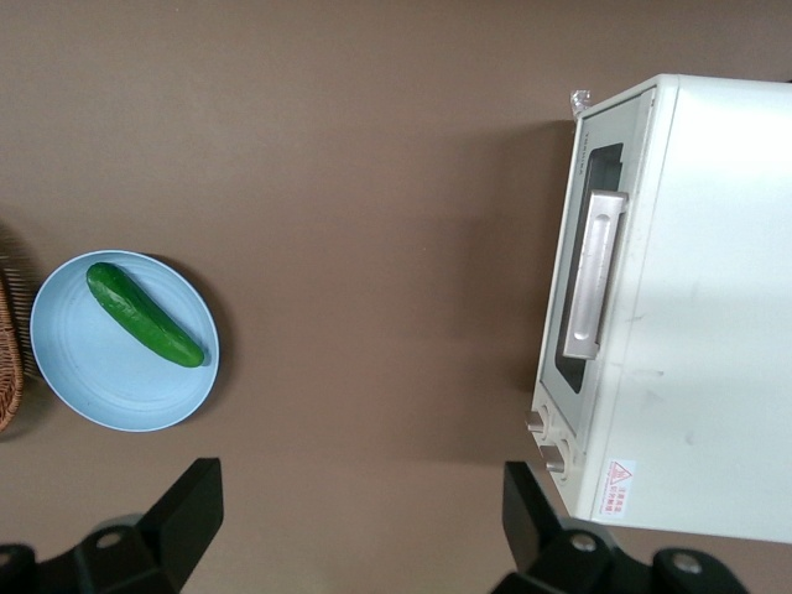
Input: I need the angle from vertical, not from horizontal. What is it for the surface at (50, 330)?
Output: 62 deg
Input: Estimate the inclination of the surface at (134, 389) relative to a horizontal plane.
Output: 3 deg
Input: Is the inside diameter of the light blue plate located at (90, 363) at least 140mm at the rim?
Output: yes
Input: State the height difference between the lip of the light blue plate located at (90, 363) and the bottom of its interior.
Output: 18mm
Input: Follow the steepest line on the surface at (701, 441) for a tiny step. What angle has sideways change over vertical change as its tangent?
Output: 88 deg
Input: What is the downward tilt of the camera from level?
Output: 77 deg
